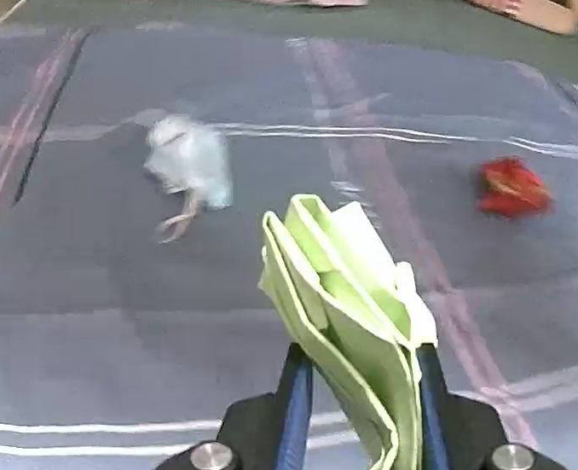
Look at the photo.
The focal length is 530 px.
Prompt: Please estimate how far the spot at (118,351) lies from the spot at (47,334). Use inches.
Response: 1.9 inches.

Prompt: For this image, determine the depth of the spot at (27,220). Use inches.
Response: 14.1 inches.

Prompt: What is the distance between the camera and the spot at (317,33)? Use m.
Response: 0.728 metres.

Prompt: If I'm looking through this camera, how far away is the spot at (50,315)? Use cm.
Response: 29.9 centimetres.

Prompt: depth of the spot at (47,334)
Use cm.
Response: 28.8 centimetres.

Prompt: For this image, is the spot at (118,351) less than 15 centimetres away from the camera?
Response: No.

